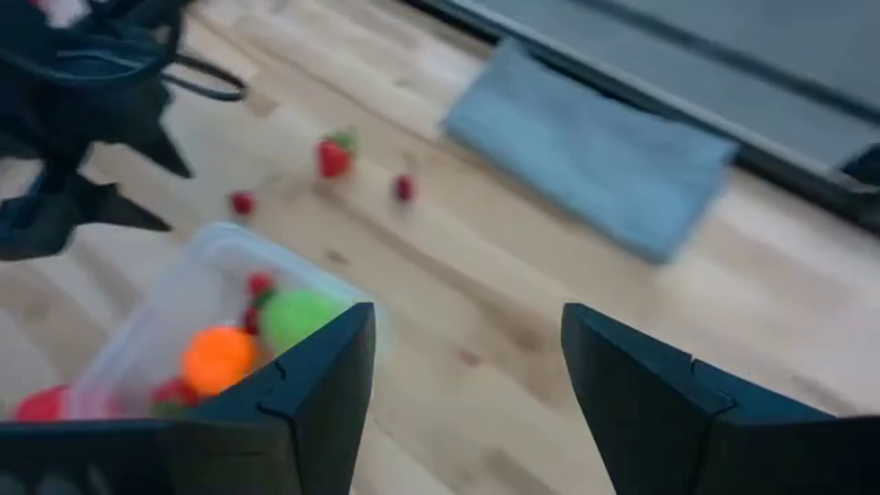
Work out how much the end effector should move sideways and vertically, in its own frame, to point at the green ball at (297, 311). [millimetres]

left: 113 / down: 104

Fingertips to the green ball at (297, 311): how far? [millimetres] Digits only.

247

